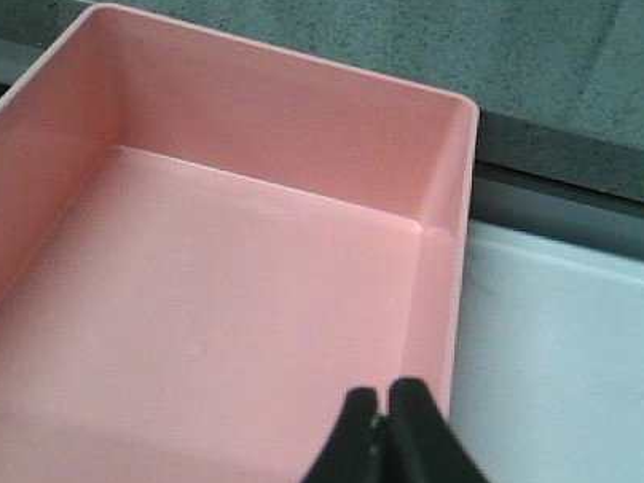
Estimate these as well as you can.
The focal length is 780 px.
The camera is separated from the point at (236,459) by 0.392 meters.
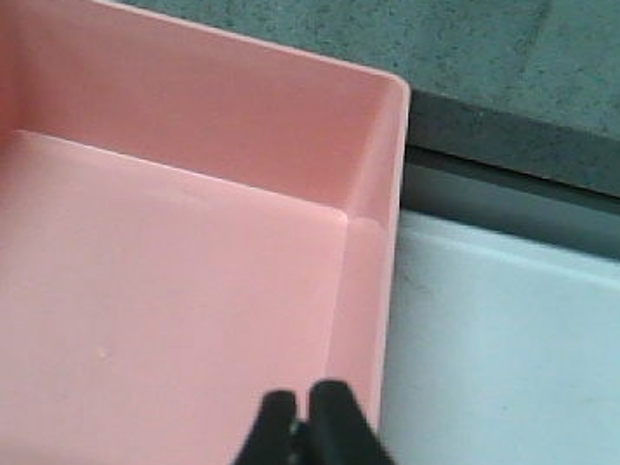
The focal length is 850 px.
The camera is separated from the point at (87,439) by 0.391 meters.
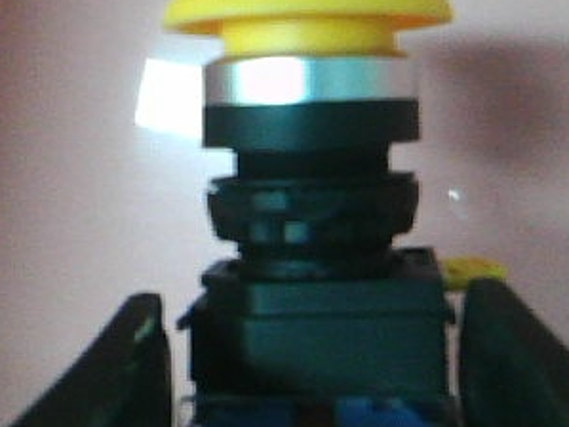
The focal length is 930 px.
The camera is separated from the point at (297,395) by 0.099 meters.
